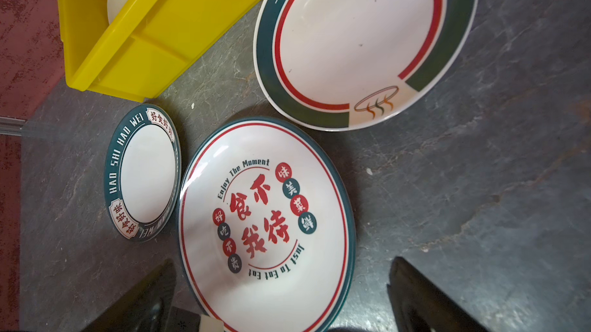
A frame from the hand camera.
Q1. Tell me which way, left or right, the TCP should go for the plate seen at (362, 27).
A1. right

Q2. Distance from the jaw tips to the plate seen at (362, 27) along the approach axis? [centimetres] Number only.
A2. 15.2

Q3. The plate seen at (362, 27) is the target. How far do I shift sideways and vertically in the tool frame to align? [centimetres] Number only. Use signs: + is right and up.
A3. [7.0, 9.2]

